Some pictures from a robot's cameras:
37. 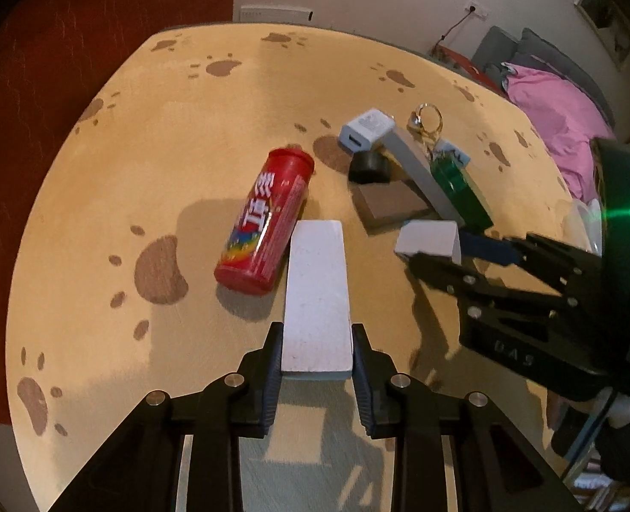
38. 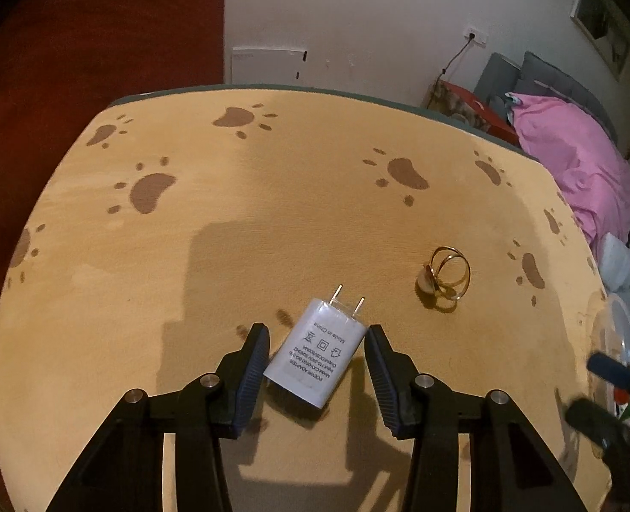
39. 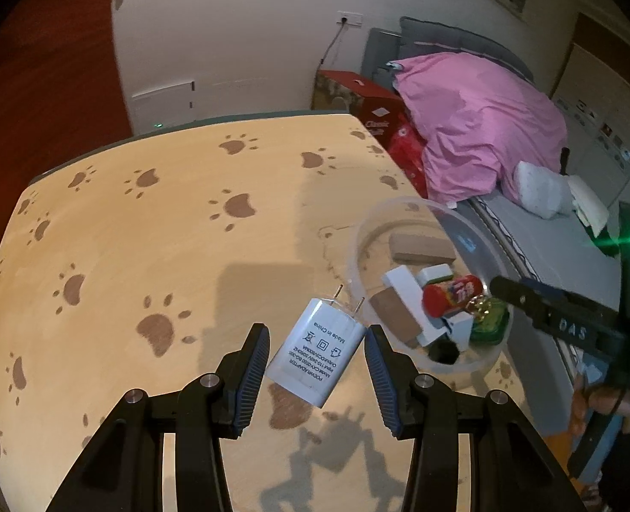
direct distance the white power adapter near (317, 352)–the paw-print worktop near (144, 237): 276 millimeters
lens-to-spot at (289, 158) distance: 386 millimeters
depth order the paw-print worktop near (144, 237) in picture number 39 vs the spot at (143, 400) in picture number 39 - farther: The paw-print worktop near (144, 237) in picture number 39
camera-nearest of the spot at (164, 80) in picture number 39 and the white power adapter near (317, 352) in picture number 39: The white power adapter near (317, 352) in picture number 39
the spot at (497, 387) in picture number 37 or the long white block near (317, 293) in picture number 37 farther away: The spot at (497, 387) in picture number 37
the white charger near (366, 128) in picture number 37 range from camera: 190 millimeters
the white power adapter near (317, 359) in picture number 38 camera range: 106 millimeters
